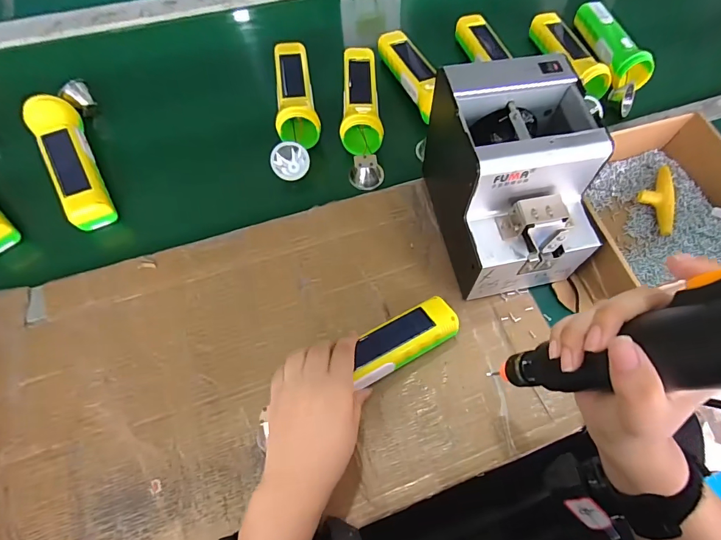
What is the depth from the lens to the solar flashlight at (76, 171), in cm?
44.8
